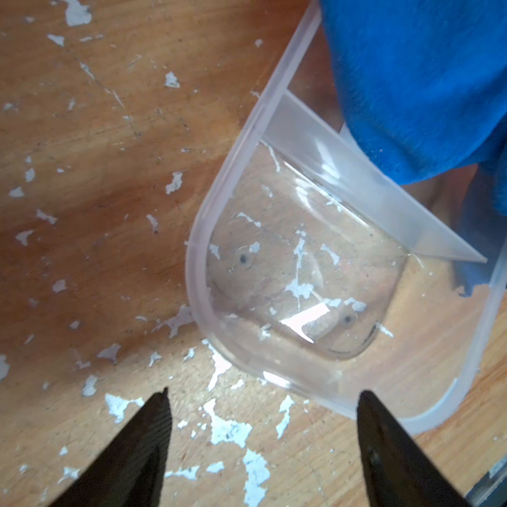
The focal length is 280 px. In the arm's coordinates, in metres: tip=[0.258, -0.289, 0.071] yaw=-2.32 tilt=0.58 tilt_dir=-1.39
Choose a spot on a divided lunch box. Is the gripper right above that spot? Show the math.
Divided lunch box: at (327, 254)
Going straight down, the gripper lands at: (222, 350)
Gap right in the picture ~ 0.062 m
Gap up in the picture ~ 0.044 m
Picture right, in the arm's axes = (cos(yaw), sin(yaw)) = (cos(-2.32), sin(-2.32)) = (-0.681, -0.732)
Picture up, in the arm's axes = (-sin(yaw), cos(yaw)) = (0.732, -0.681)
Move = gap right * picture right + gap up * picture up = 0.062 * (-0.681, -0.732) + 0.044 * (0.732, -0.681) = (-0.010, -0.075) m
Target = tip + move = (0.258, -0.289) + (-0.010, -0.075) = (0.248, -0.364) m
Length of the move = sqrt((-0.010)**2 + (-0.075)**2) = 0.076 m
Lined up (within 0.02 m)? 0.076 >= 0.02, so no
